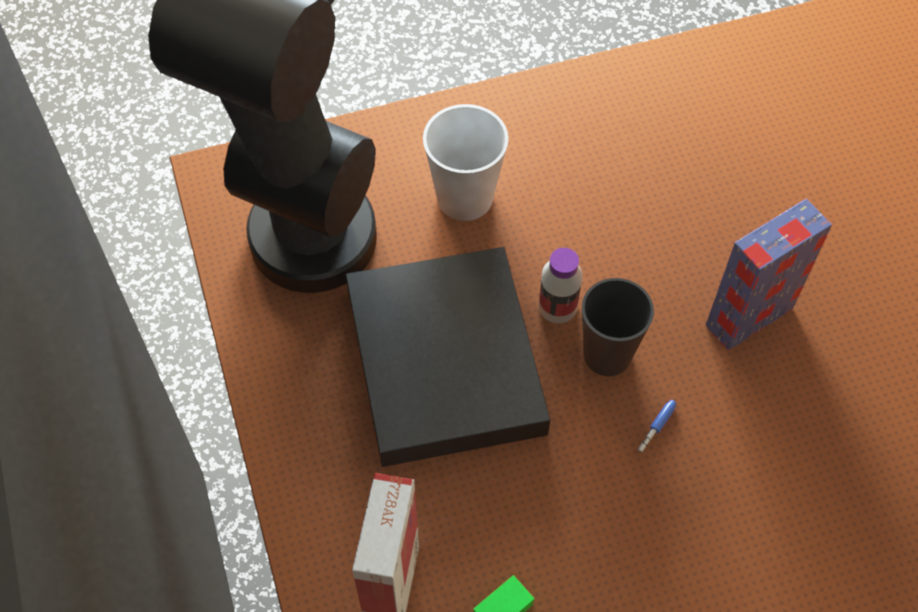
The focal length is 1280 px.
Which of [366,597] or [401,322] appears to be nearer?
[366,597]

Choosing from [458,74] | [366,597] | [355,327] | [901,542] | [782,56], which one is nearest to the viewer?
[366,597]

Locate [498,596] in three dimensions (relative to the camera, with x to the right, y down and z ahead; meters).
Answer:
(0.037, 0.278, 1.218)

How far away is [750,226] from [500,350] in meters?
0.343

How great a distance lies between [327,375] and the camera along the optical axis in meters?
1.357

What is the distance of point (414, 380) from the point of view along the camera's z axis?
131.0 cm

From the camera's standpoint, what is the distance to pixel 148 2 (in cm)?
283.9

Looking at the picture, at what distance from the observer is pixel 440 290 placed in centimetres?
136.4

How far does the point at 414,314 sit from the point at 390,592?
34.4cm

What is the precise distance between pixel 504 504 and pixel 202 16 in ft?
1.842

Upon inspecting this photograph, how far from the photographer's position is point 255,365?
136.2 cm

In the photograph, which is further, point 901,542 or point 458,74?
point 458,74

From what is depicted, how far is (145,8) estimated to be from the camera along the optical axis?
2830 millimetres

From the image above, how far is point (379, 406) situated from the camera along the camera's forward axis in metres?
1.296

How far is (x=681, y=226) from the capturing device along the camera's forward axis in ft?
4.762

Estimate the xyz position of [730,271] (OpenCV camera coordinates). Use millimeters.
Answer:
(272, -35, 1278)

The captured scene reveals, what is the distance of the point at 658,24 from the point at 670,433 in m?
1.683
